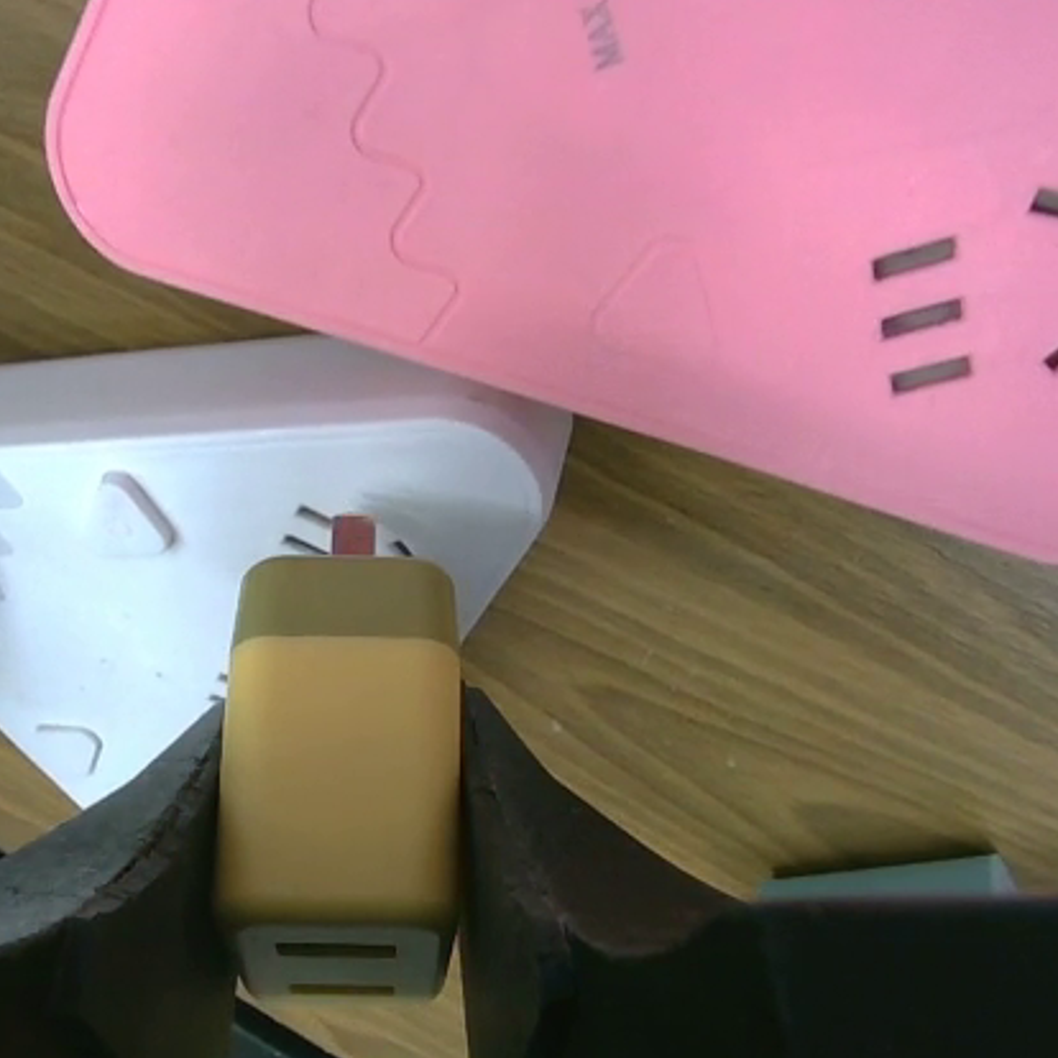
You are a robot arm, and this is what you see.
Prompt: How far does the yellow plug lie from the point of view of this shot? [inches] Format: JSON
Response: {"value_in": 4}

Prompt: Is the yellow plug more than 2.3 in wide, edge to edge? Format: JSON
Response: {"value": false}

